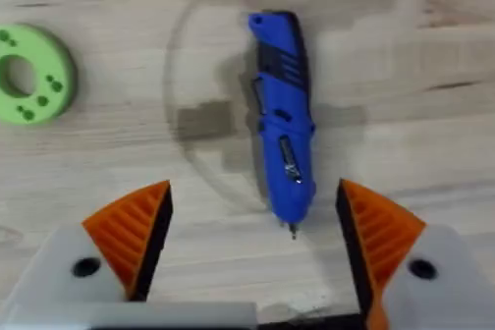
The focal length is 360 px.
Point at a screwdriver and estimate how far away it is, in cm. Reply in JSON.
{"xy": [281, 108], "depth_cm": 32.5}
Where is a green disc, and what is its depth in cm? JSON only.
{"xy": [20, 73], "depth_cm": 33.5}
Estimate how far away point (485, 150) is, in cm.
39.1
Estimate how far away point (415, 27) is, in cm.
34.6
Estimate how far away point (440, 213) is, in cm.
41.3
